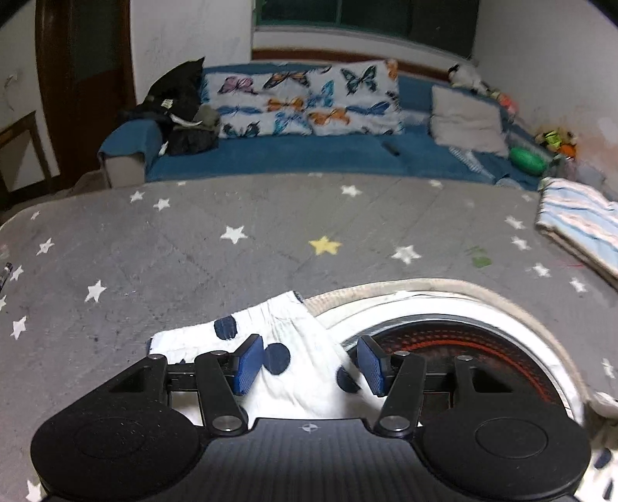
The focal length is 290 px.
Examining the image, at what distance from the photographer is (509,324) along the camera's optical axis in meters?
0.210

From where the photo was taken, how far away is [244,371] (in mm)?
109

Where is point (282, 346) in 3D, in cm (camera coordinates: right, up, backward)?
(-1.9, -5.0, -18.3)

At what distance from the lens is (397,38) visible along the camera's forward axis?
1.842 m

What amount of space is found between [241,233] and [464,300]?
8.69 inches

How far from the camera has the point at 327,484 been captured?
0.045 meters

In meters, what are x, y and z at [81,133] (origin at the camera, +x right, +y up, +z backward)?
(-1.595, 0.950, -1.360)

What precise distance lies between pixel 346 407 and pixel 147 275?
0.664 ft

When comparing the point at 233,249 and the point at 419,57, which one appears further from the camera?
the point at 419,57

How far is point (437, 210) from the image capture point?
33.6 centimetres

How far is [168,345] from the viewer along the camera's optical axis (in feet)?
0.586

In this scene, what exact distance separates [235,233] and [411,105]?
163.3cm

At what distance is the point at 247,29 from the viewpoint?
125.1 cm

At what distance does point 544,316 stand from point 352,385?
212 millimetres

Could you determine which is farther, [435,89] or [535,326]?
[435,89]

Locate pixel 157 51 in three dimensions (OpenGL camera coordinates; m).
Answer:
(-0.926, 1.312, -1.178)

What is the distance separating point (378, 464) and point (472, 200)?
0.411 metres

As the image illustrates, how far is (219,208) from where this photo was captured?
12.46 inches

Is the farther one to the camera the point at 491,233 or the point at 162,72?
the point at 162,72

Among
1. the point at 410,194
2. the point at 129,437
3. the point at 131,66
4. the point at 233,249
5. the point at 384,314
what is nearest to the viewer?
the point at 129,437

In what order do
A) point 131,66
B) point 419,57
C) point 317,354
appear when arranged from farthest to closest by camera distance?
point 419,57 → point 131,66 → point 317,354

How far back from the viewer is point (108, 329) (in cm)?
18.8

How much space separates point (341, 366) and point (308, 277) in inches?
3.57
